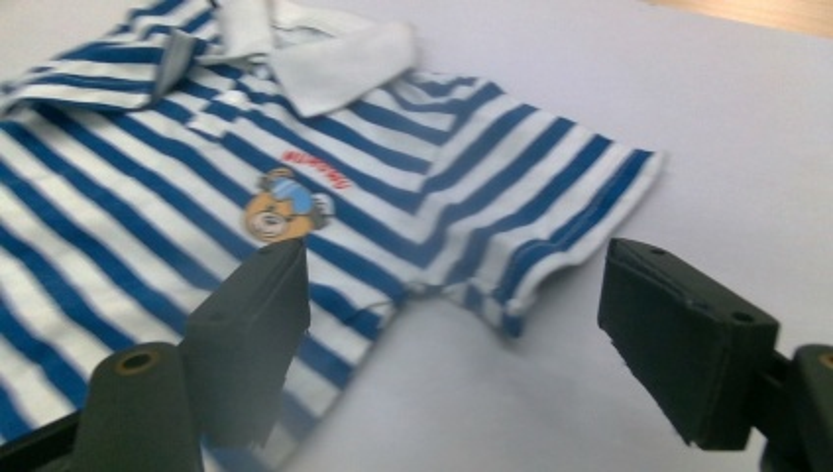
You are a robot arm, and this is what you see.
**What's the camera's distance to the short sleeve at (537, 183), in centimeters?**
Approximately 18.2 centimeters.

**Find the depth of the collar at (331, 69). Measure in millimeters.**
Approximately 214 millimeters.

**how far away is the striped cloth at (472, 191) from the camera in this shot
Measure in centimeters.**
Approximately 17.9 centimeters.

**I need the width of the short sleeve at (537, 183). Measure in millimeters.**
Approximately 74 millimeters.

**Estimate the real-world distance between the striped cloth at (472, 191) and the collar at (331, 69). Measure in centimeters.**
Approximately 9.9 centimeters.

